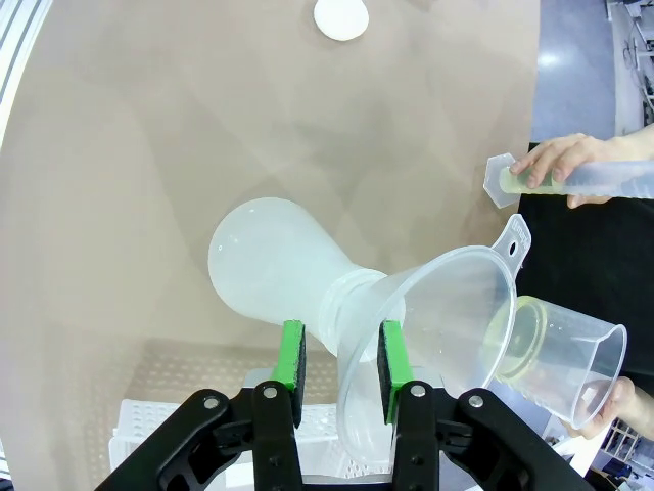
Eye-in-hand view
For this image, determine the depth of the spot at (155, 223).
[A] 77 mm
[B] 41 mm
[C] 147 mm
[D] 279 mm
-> [D]
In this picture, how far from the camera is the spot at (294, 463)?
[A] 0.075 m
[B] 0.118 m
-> [A]
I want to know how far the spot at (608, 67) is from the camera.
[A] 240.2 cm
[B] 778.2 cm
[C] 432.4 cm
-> [A]
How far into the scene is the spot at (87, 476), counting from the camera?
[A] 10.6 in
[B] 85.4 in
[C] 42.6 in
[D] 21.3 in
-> [A]
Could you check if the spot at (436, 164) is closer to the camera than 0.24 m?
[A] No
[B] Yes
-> [A]
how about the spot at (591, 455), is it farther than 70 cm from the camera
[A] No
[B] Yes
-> [B]
